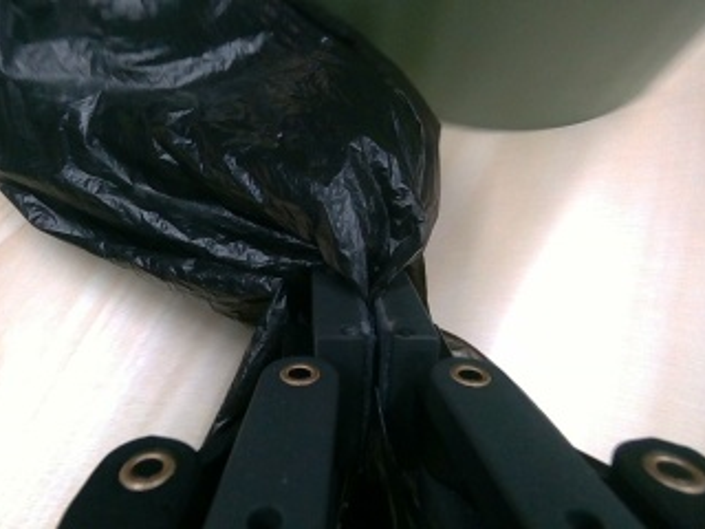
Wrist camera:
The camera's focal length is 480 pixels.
camera range to point x=657, y=386 = 0.133m.
the black plastic bag at x=186, y=142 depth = 0.095m.
point x=697, y=382 depth estimate = 0.134m.
larger camera distance point x=538, y=250 or point x=144, y=391 = Point x=538, y=250.
point x=461, y=190/point x=415, y=234 farther from lens = Point x=461, y=190.
point x=547, y=71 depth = 0.138m.
dist point x=697, y=382 to the black plastic bag at x=186, y=142 = 0.142m.
